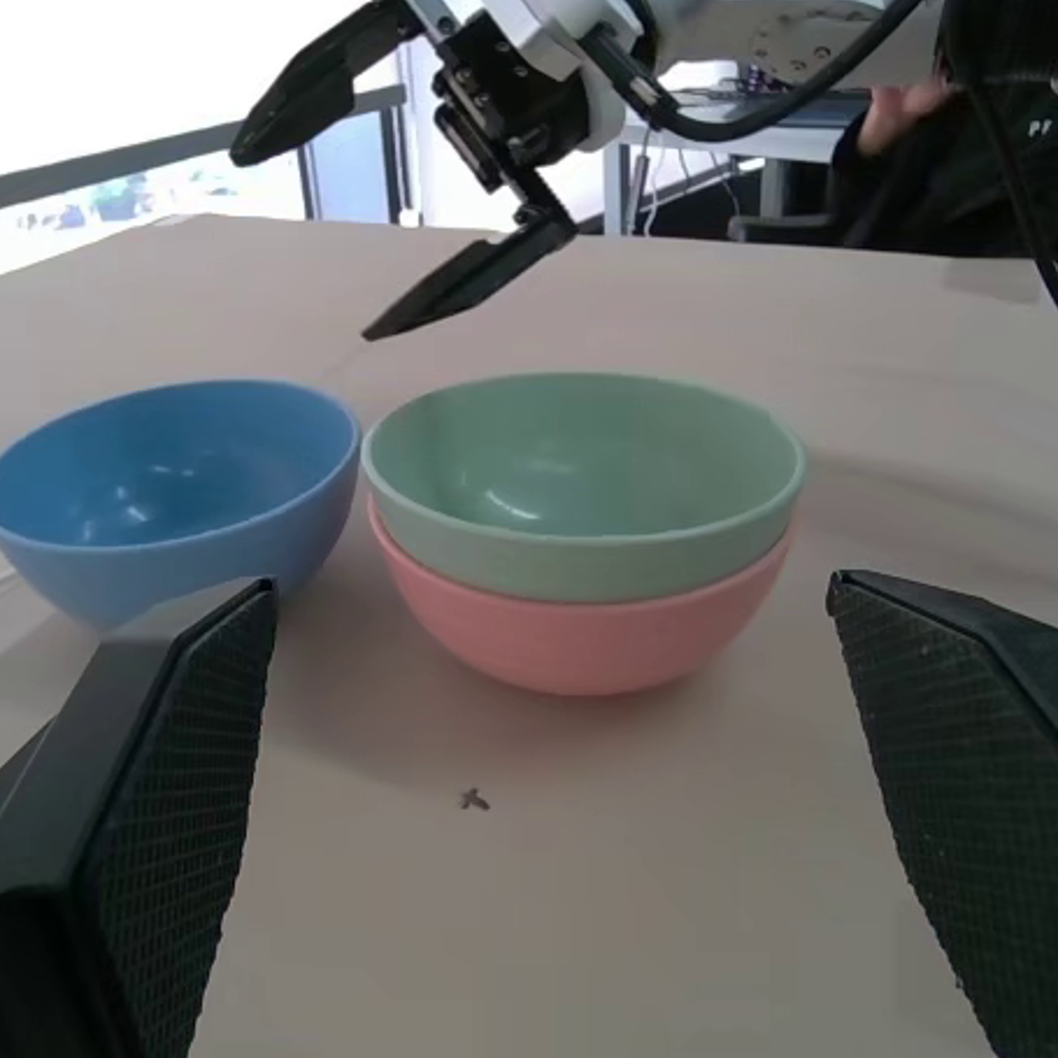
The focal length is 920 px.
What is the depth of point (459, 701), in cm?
29.0
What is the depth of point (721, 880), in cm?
23.2
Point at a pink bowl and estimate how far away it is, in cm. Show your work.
Position in the image: (577, 624)
Endpoints: (398, 591), (748, 621)
Span in pixels = √((748 − 398)² + (621 − 591)²) = 351 px
True span ≈ 10.5 cm
Distance = focal length × true span ÷ span in pixels = 920 × 10.5 ÷ 351 = 27.5 cm
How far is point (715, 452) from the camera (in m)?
0.326
